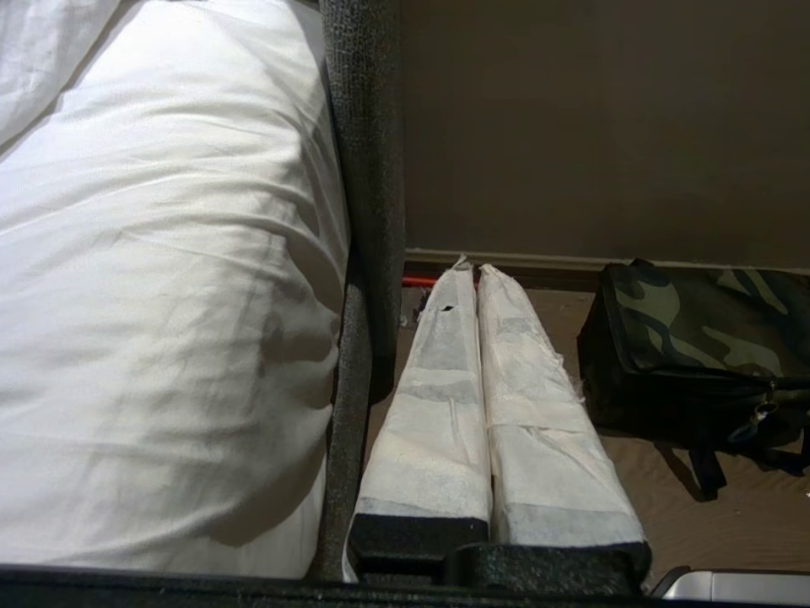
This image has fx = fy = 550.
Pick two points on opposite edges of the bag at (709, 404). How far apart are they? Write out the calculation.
Physical size ≈ 33.5 cm
Edge pixels: (703, 498), (720, 269)
Size in pixels = √((720 − 703)² + (498 − 269)²) = 230 px
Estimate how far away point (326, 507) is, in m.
0.48
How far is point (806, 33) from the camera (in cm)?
64.0
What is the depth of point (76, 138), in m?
0.34
